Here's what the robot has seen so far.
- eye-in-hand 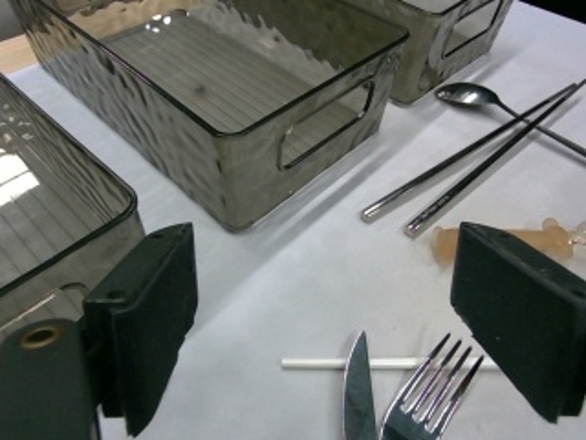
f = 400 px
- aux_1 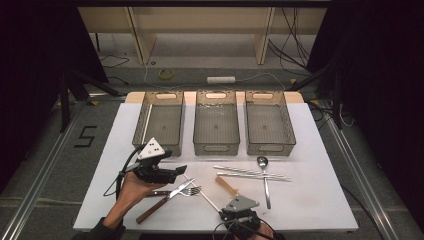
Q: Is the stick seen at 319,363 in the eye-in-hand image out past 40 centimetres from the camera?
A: no
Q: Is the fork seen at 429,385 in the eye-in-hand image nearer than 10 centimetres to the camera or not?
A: no
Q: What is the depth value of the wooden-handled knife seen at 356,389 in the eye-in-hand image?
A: 18.4 centimetres
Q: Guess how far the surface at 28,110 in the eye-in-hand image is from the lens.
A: 19.4 centimetres
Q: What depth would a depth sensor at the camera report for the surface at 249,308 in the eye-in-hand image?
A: 21.0 centimetres
